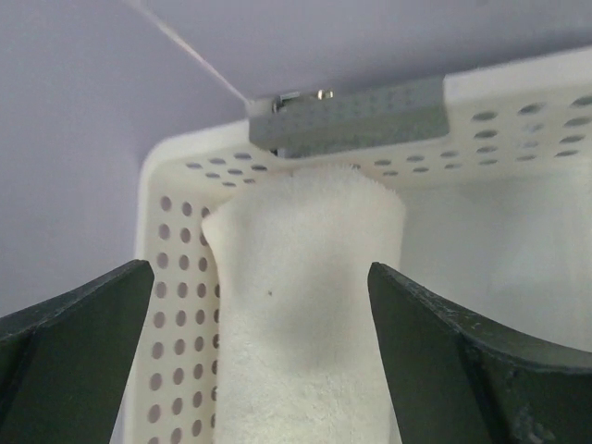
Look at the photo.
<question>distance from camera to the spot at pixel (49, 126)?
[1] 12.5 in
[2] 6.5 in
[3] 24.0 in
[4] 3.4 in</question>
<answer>2</answer>
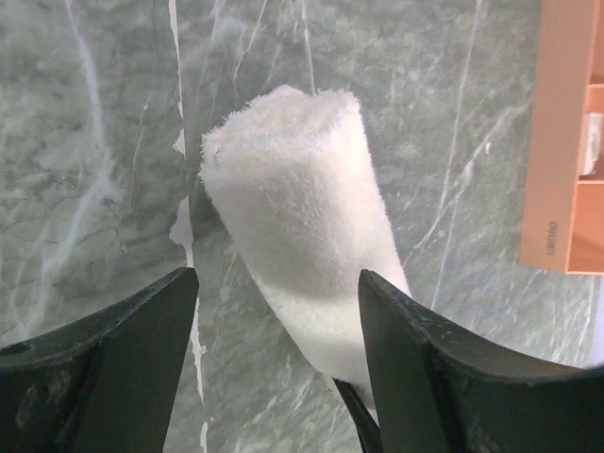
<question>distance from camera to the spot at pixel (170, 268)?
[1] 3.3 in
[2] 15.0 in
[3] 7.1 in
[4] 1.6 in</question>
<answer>3</answer>
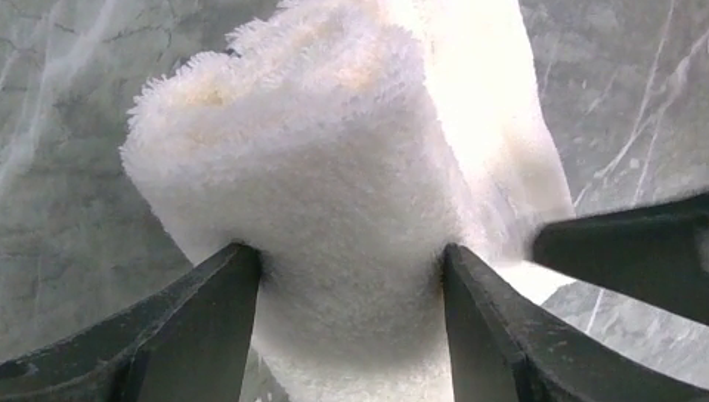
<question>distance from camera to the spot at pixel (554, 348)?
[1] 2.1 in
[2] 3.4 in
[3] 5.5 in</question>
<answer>2</answer>
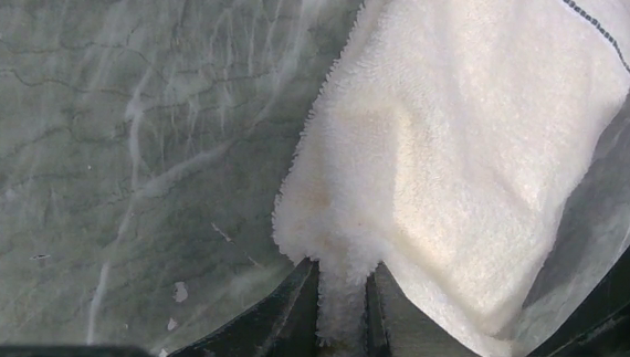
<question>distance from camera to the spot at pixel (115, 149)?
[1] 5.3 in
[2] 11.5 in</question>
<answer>1</answer>
